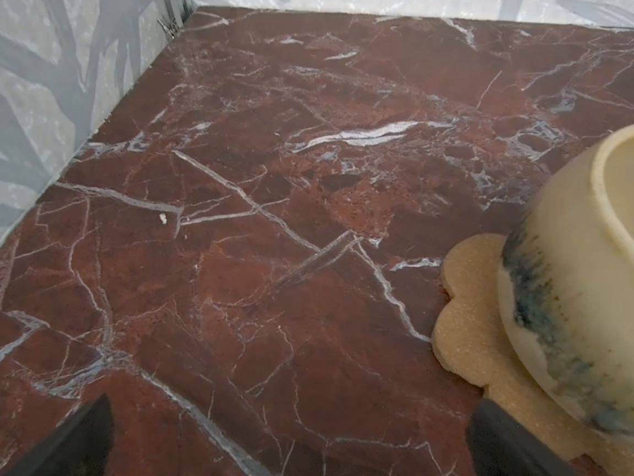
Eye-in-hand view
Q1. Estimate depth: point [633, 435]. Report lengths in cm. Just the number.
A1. 12.8

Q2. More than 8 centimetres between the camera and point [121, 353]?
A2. Yep.

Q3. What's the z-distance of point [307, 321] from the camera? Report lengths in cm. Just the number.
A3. 20.0

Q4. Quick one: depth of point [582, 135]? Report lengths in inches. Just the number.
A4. 11.0

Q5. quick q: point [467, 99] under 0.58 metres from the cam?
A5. Yep.

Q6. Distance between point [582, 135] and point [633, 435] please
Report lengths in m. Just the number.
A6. 0.218

